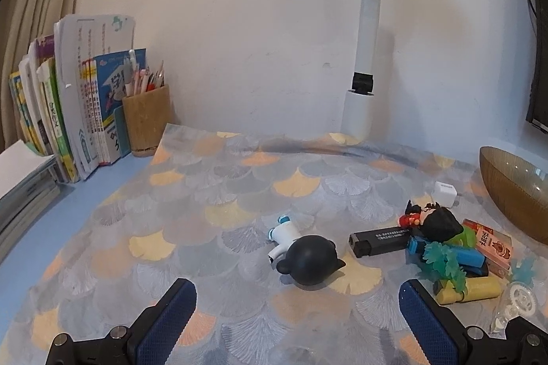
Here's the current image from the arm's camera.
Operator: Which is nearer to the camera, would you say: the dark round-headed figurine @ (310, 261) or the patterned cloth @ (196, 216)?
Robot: The dark round-headed figurine is closer to the camera.
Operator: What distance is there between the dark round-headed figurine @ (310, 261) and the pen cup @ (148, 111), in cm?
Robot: Best guess: 38 centimeters.
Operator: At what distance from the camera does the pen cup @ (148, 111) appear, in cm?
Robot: It's 34 centimeters away.
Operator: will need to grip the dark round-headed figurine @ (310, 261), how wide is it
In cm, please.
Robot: Around 4 centimeters, I'd say.
